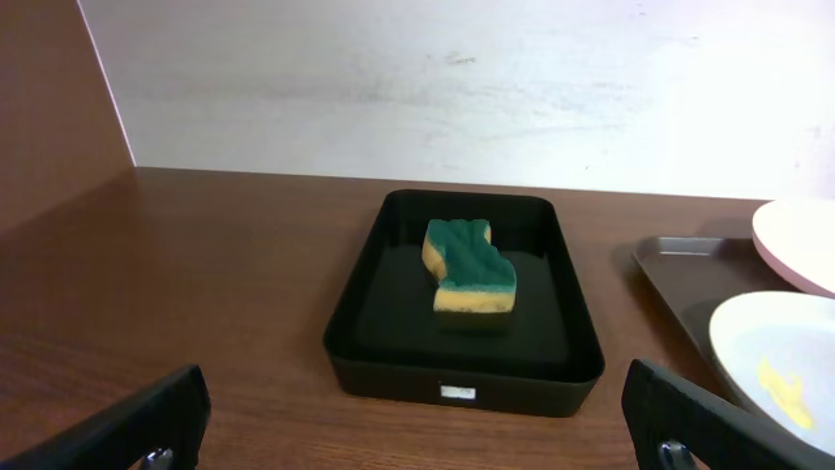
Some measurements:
breadth of the sponge at (467, 266) - 3 in.
the tray at (485, 376) depth - 10 in.
3D dist the tray at (485, 376) to the sponge at (467, 266) - 5 in.
camera range to the sponge at (467, 266) - 15 in.
